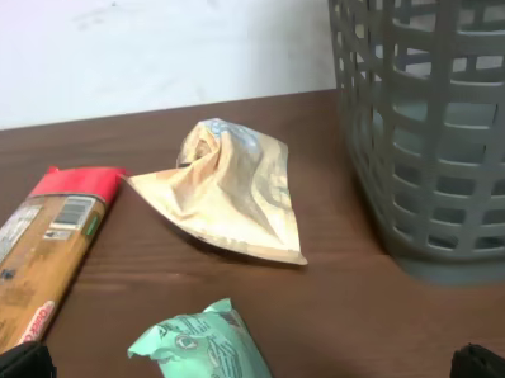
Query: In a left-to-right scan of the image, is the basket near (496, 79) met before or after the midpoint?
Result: after
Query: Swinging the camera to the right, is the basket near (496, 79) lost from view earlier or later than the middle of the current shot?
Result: later
